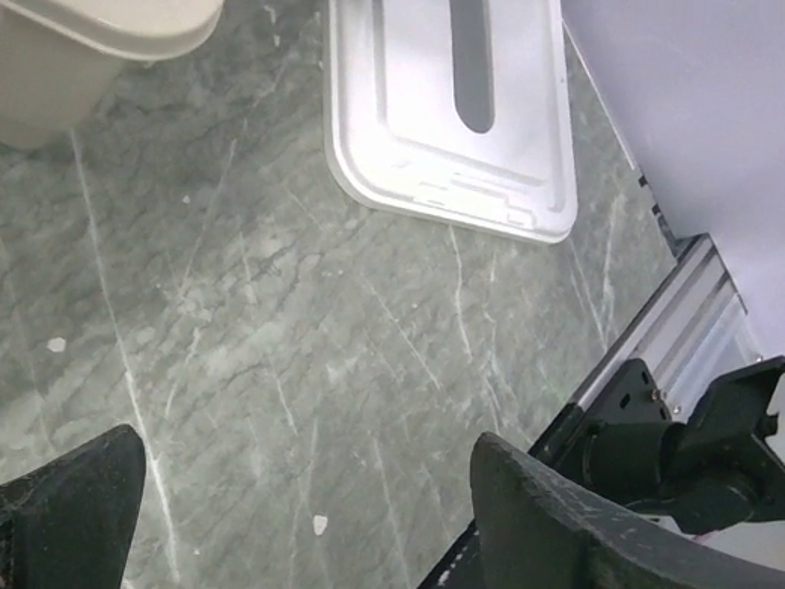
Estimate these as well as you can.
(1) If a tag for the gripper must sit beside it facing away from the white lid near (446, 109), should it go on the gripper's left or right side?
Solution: left
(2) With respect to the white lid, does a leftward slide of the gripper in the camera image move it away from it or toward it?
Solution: away from it
